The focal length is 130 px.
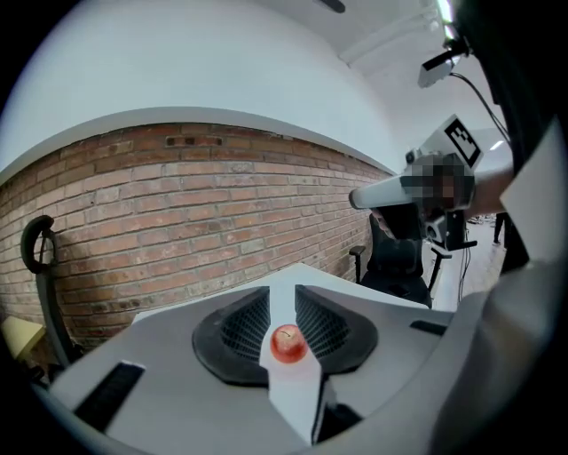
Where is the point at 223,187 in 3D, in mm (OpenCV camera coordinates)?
(-234, -148, 485)

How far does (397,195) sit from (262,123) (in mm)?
565

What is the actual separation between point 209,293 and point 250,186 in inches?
18.68

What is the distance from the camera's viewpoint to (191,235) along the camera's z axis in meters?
0.427

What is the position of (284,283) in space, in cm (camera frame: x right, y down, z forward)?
(0.4, 24.2, 54.1)

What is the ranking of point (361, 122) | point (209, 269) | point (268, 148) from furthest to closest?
point (361, 122) > point (268, 148) > point (209, 269)

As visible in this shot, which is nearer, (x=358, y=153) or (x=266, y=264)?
(x=266, y=264)

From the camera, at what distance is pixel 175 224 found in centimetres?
39.3

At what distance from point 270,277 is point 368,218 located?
116.6 cm

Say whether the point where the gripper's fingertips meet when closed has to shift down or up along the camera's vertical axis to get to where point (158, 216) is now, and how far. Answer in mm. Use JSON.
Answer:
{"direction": "up", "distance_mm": 86}

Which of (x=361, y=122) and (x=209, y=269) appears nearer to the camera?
(x=209, y=269)

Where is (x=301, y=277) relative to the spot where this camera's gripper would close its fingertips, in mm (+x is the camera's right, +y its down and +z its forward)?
(70, 174, 453)

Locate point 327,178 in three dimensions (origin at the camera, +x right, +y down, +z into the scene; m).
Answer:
(0.290, -0.313, 0.826)

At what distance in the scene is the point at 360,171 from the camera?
1.108 metres

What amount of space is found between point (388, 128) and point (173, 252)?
99.36 inches

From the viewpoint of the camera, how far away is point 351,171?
3.280ft

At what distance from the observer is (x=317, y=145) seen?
2.495 ft

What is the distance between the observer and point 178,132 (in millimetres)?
363

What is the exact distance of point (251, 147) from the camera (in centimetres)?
53.6

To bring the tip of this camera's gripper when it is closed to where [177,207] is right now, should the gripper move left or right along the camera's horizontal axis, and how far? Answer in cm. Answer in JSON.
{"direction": "left", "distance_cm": 38.0}

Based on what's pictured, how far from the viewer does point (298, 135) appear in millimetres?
594

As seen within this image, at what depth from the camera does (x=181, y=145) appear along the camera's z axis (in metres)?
0.378

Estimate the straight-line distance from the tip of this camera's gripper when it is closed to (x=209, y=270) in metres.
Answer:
0.475

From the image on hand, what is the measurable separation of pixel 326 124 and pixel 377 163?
882 mm

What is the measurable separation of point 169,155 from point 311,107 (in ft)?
2.175

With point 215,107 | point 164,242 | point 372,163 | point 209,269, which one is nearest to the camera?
point 215,107

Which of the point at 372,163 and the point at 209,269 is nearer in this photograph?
the point at 209,269
